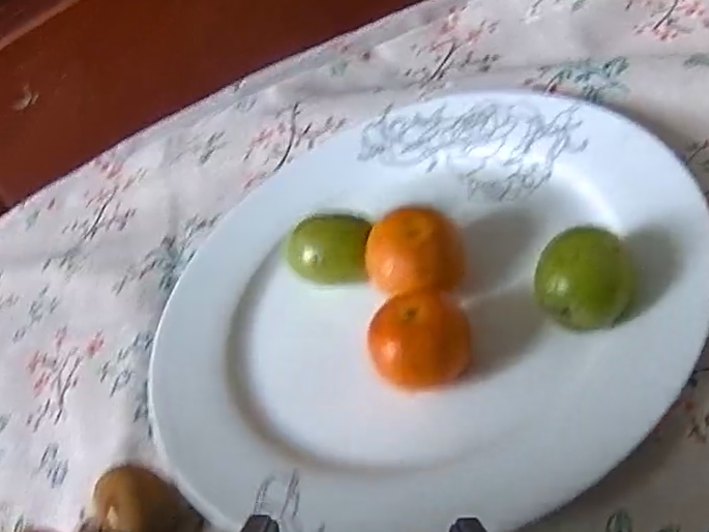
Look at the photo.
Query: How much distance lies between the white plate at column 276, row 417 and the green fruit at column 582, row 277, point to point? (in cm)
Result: 10.9 cm
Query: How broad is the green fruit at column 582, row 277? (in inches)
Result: 1.2 in
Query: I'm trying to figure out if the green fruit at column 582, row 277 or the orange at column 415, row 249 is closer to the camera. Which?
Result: the green fruit
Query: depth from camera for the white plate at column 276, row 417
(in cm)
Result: 25.6 cm
